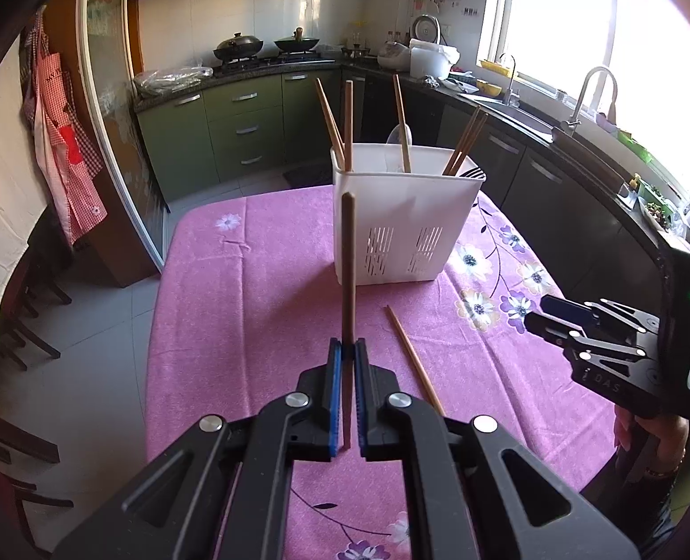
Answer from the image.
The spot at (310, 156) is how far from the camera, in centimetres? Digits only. 181.6
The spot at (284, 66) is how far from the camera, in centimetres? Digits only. 121.8
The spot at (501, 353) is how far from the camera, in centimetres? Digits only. 28.3
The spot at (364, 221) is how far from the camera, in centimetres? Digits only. 25.3
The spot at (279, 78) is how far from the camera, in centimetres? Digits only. 126.0
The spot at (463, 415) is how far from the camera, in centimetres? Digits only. 23.9
